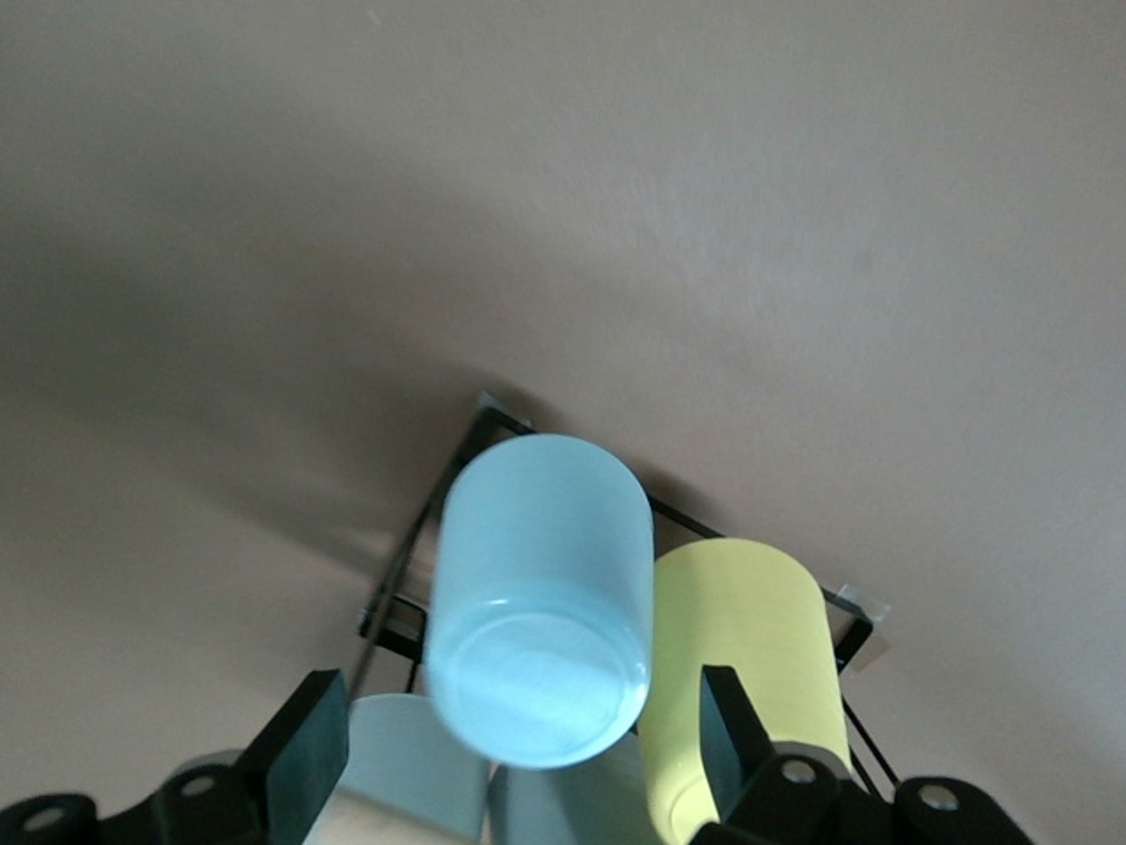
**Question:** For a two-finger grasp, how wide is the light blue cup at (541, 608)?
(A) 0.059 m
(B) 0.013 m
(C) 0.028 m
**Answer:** A

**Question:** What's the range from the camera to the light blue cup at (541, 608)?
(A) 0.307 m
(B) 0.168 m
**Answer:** B

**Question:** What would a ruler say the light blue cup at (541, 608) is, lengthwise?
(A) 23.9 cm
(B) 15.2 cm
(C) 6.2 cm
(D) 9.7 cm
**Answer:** D

